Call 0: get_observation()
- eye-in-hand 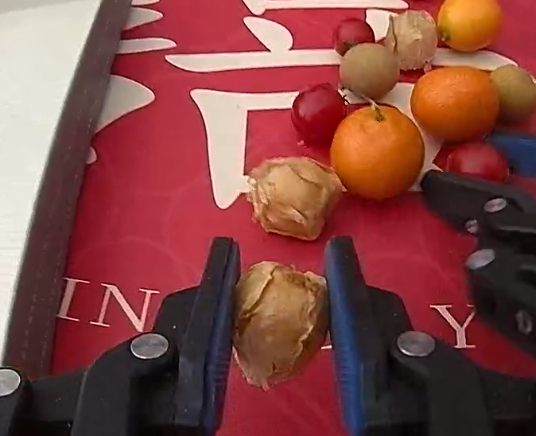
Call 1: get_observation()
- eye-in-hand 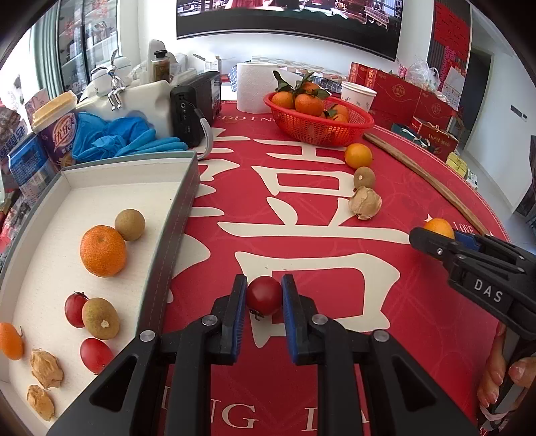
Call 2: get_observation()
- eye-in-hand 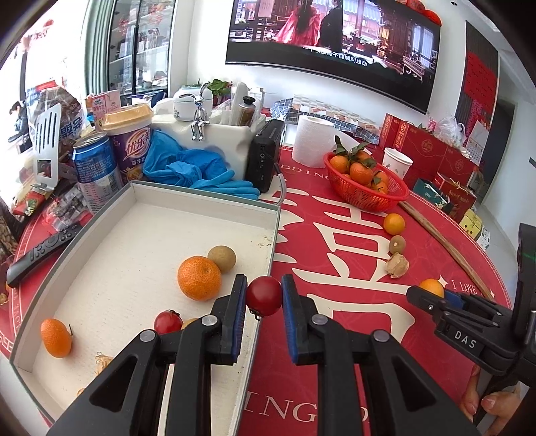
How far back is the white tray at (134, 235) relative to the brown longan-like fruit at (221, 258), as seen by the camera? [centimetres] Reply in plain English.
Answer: About 3.2 cm.
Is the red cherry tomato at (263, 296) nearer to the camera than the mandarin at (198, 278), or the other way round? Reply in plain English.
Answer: The nearer one is the red cherry tomato.
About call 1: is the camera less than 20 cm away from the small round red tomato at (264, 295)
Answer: yes
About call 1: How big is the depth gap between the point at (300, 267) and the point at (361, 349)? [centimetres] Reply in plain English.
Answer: Around 8.2 cm, I think.
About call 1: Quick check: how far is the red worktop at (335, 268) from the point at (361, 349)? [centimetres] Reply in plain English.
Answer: About 8.5 cm apart.
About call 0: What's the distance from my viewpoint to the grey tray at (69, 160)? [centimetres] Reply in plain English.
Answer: It's about 17.8 cm away.
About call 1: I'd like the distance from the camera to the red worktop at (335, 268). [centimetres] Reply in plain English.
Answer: 14.5 cm or so.
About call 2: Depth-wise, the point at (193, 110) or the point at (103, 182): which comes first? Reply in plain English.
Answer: The point at (103, 182), it seems.
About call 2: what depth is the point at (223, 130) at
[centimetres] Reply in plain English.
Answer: Looks like 25.2 cm.
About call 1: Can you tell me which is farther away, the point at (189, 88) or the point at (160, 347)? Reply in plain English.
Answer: The point at (189, 88) is deeper.
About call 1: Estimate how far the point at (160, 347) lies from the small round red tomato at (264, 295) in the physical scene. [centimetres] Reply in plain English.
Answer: Looks like 6.1 cm.
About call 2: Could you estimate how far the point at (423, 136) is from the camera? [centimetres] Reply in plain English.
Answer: Its depth is about 98.5 cm.
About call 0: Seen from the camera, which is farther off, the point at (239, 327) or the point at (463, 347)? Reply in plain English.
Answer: I'd go with the point at (463, 347).
